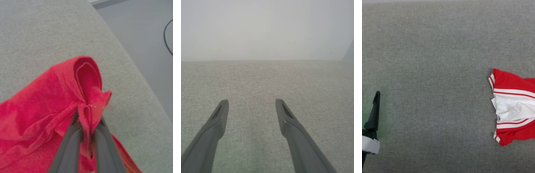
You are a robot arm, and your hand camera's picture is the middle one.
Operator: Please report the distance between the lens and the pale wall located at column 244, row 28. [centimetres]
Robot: 48.2 cm
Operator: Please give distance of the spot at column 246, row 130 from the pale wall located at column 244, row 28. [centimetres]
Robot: 44.6 cm
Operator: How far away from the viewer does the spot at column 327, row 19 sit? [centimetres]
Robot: 56.2 cm
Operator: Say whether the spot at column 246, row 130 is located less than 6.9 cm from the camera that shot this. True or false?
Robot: False
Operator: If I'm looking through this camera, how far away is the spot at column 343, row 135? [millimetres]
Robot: 174 mm
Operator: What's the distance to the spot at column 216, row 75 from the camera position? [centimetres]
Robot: 25.6 cm
